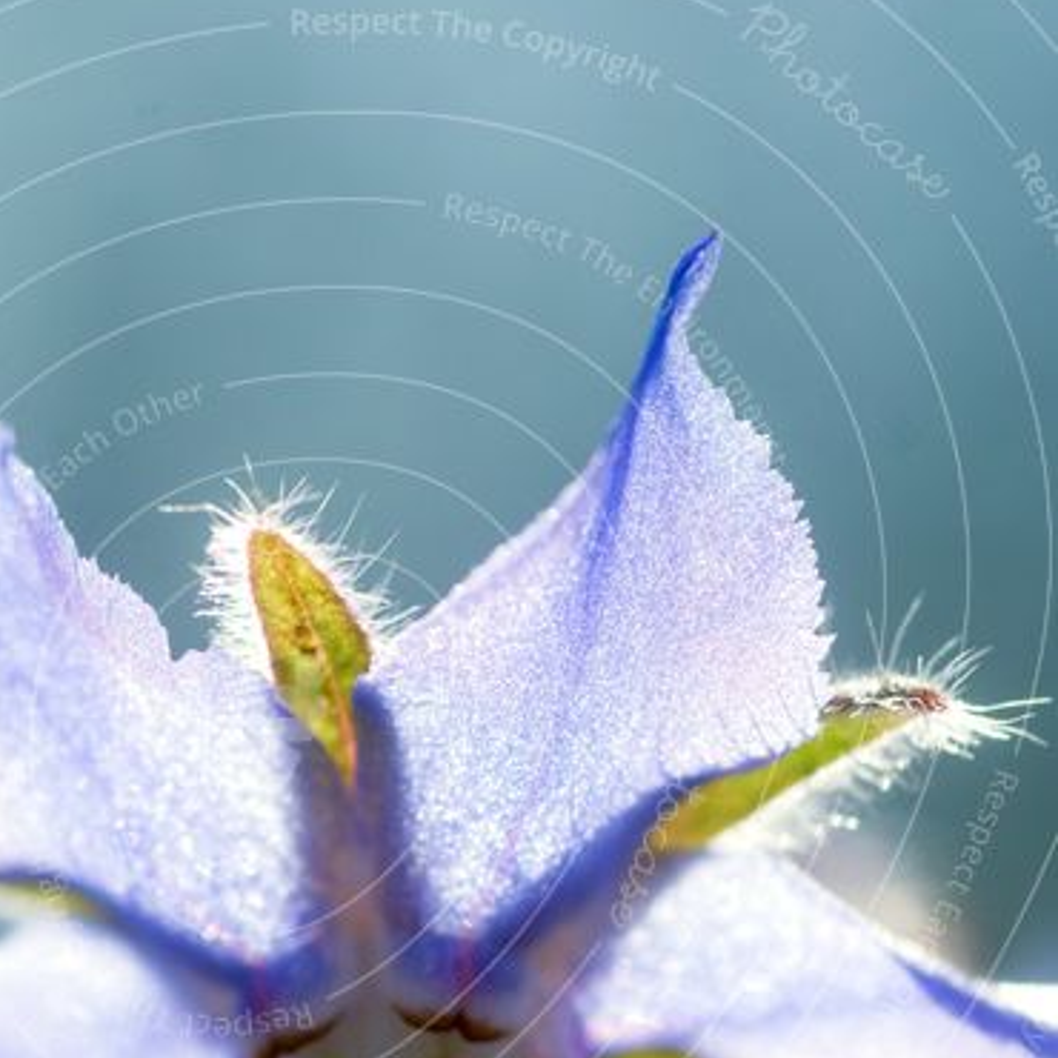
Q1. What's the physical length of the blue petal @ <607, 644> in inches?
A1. 0.5

